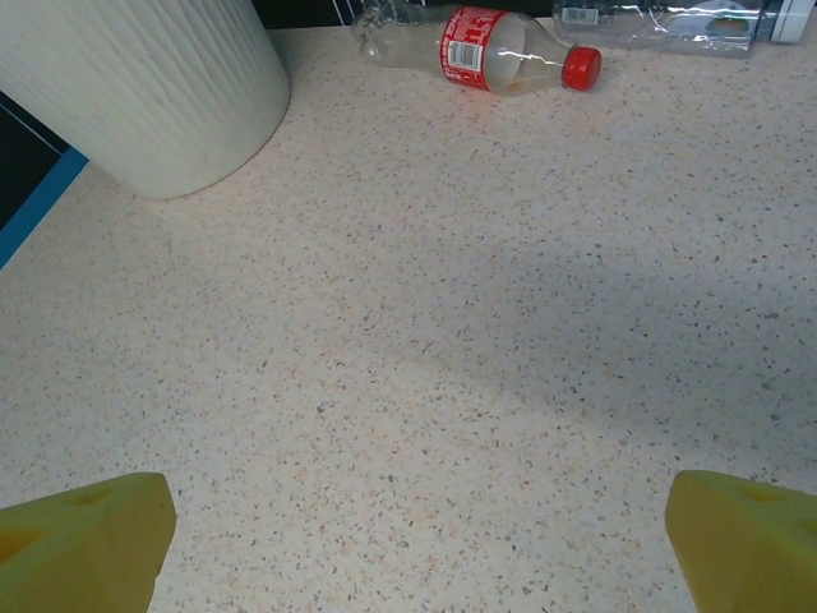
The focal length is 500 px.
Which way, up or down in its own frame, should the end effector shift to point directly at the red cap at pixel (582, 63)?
up
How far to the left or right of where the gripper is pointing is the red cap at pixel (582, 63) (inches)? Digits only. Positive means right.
+5.0
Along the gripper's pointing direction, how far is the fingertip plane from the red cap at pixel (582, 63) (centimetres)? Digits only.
34.8
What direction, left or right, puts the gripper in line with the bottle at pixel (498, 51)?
right
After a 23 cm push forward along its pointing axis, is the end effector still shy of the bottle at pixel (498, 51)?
yes
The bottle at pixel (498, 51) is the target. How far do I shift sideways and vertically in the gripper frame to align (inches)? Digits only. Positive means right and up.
(+2.7, +3.3)
